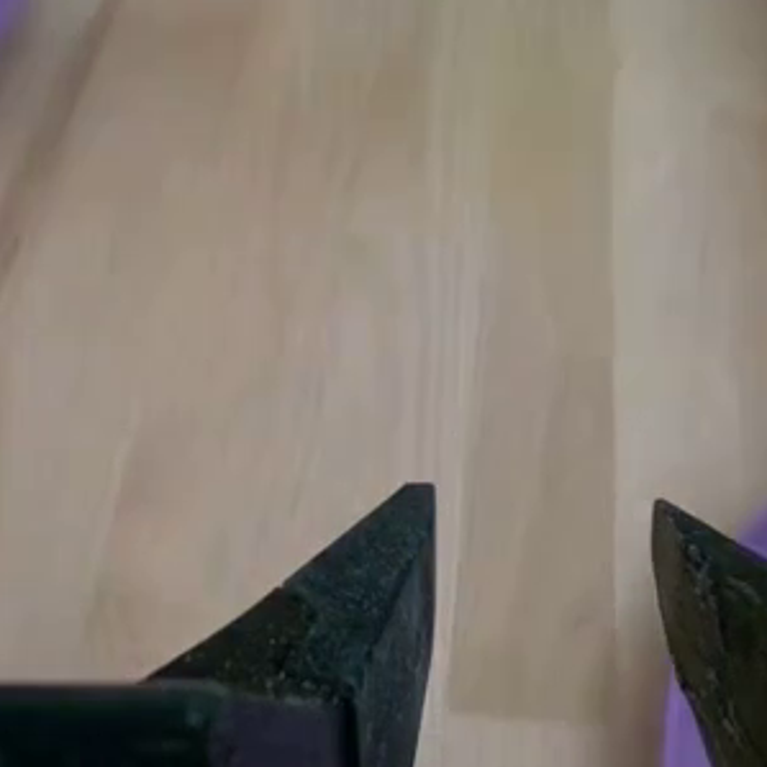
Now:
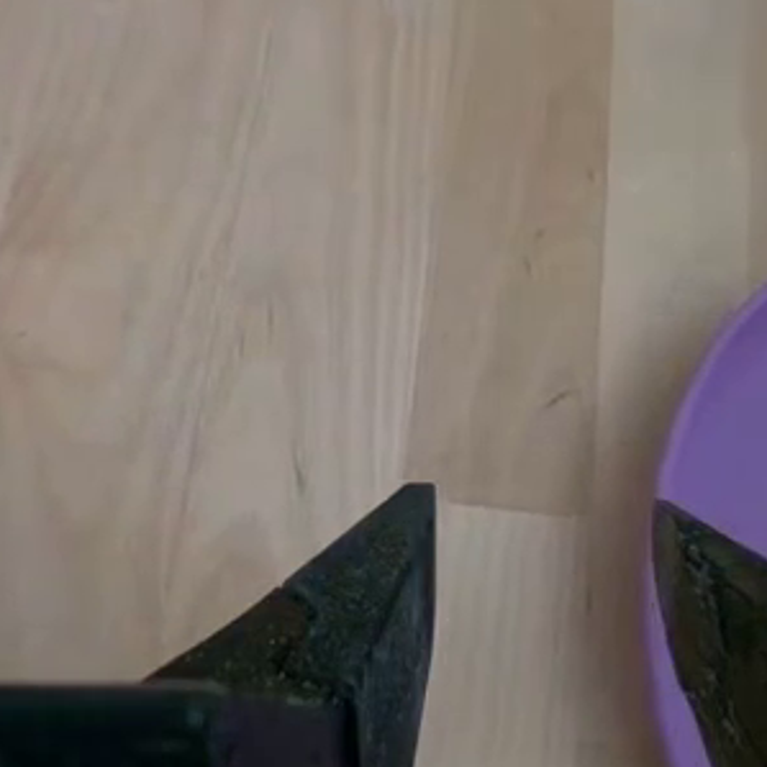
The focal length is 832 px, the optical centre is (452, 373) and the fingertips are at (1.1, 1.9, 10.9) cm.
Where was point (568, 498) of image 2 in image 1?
[593, 710]
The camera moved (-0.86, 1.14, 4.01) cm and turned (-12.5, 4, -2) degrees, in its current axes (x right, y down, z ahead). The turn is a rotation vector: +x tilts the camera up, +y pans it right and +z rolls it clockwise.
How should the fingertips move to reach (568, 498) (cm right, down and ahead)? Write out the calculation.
Match in image 1: (593, 710)
Lens distortion: small
Corrected for the turn = (593, 710) rotated by (12.5, -4, 2) degrees = (519, 514)
Disparity in x = 519 - 568 = -49 px
Pixels from centre = 519 - 452 = 67 px
Depth = (focal length * move right - pixels from centre * move ahead) / disparity = (832 * (-0.86) - 67 * 4.01) / (-49) = (-715.52 - 268.67) / (-49) = -984.19 / (-49) = 20.1 cm
Right of the camera = (x - centre x) * depth / focal length = (568 - 452) * 20.1 / 832 = 2.8 cm
Down from the camera = (y - centre y) * depth / focal length = (498 - 373) * 20.1 / 832 = 3.0 cm
Offset = (right, down, depth) - fingertips = (2.8, 3.0, 20.1) - (1.1, 1.9, 10.9) = (1.7, 1.1, 9.2) cm
Would the fingertips close on that exact spot? no
